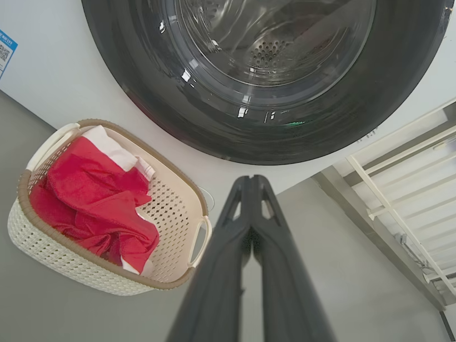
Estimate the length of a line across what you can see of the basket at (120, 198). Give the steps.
True size ≈ 25.2 cm
Opposite edges: (76, 280), (149, 146)
Size in the image = √((149 - 76)² + (280 - 146)²) = 153 px
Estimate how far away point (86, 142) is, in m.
0.447
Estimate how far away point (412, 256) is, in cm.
234.6
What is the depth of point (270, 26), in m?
0.424
